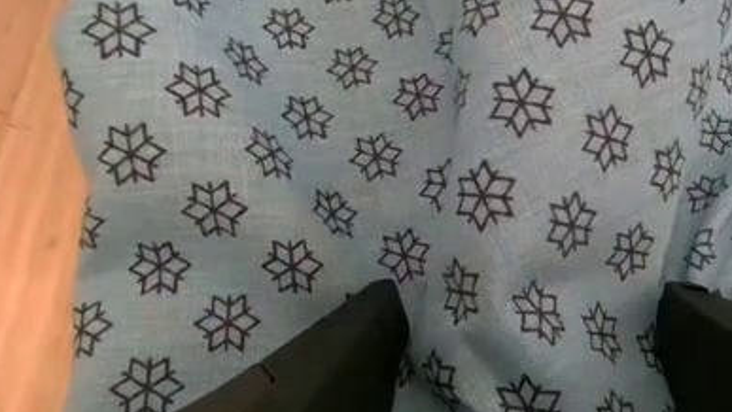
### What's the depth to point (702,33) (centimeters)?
8.9

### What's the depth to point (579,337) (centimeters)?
8.9

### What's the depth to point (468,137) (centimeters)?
9.2

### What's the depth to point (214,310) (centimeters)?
10.3

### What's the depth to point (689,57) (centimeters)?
8.9

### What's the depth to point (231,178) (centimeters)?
10.4

